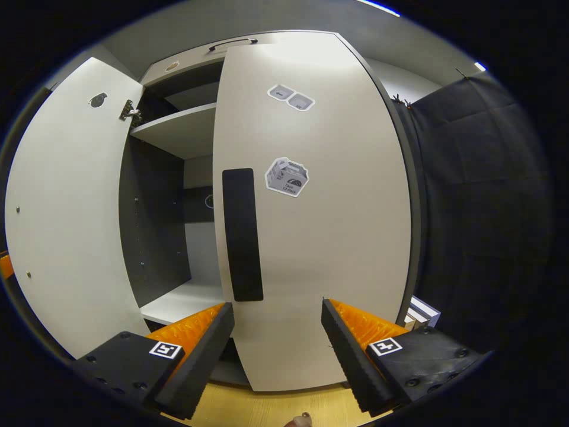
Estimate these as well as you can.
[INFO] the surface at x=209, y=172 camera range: 49.8 cm
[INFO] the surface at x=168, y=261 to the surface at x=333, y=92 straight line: 53.0 cm
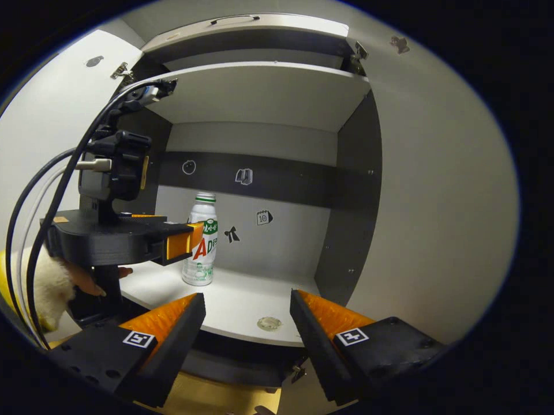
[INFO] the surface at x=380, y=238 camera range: 16.8 cm
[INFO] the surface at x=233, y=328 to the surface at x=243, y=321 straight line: 2.5 cm
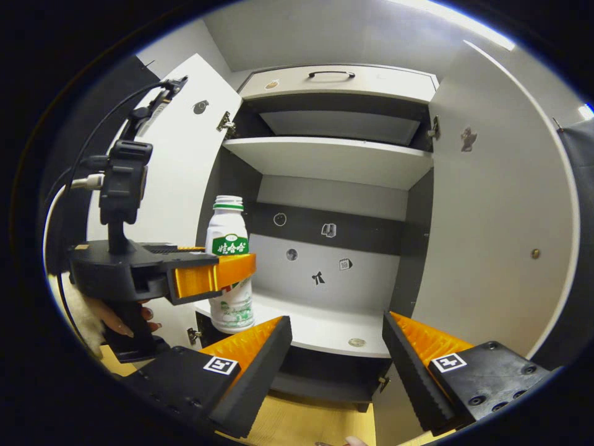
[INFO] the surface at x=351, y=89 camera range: 34.0 cm
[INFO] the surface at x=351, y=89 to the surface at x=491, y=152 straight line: 35.7 cm
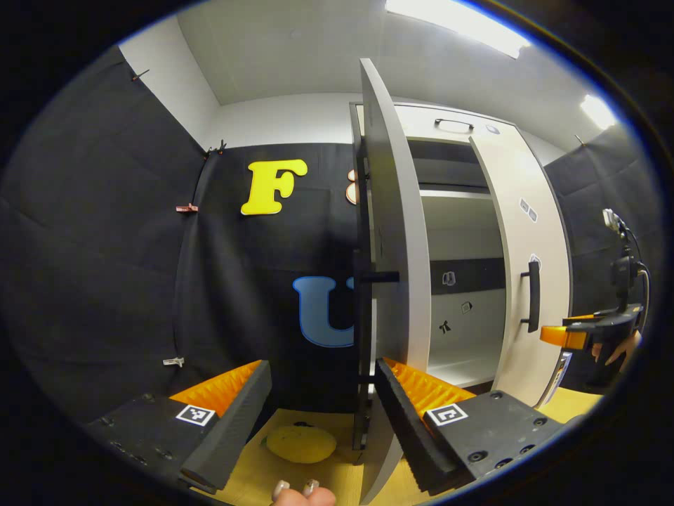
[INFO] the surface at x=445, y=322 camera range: 60.8 cm
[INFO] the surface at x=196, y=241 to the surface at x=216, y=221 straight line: 13.2 cm
